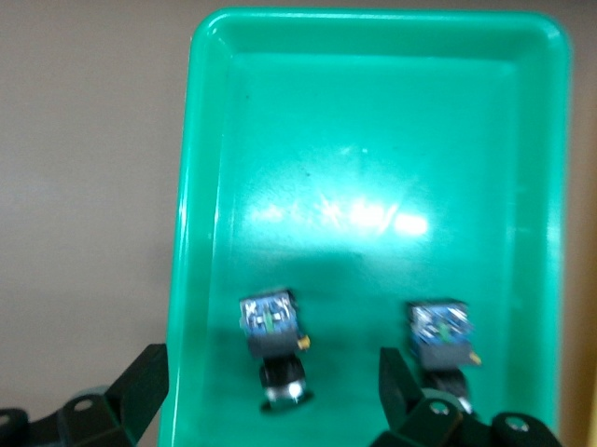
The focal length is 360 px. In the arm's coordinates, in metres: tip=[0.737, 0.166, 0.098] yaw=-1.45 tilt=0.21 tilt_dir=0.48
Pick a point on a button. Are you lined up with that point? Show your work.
Button: pixel (275, 340)
Where the gripper would land: (290, 327)
Error right in the picture ≈ -0.009 m
Error up in the picture ≈ -0.008 m
Picture right, in the arm's axes = (cos(yaw), sin(yaw)) = (cos(-1.45), sin(-1.45)) = (0.121, -0.993)
Picture up, in the arm's axes = (-sin(yaw), cos(yaw)) = (0.993, 0.121)
Move = error right * picture right + error up * picture up = -0.009 * (0.121, -0.993) + (-0.008) * (0.993, 0.121) = (-0.009, 0.008) m
New position = tip + move = (0.737, 0.166) + (-0.009, 0.008) = (0.728, 0.174) m
Length of the move = sqrt((-0.009)^2 + 0.008^2) = 0.012 m
Lined up (within 0.02 m)? 0.012 < 0.02, so yes
